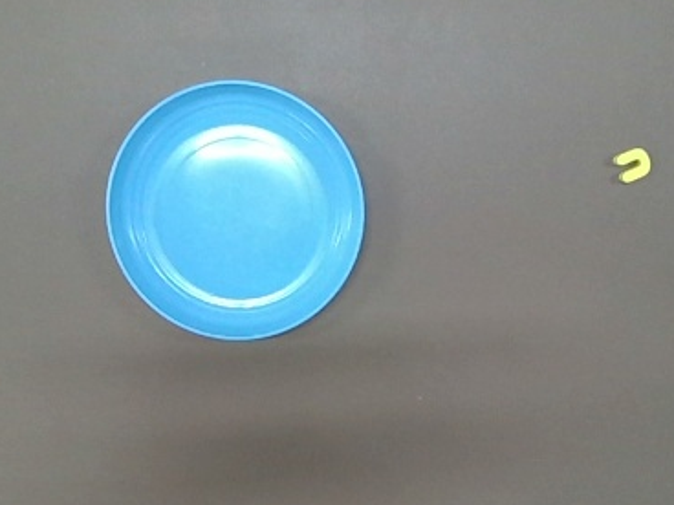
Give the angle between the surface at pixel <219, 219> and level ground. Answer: 2°
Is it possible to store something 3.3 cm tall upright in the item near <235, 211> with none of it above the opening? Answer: No
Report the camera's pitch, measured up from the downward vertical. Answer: 6°
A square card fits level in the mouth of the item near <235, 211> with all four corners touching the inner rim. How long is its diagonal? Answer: 18.5 cm
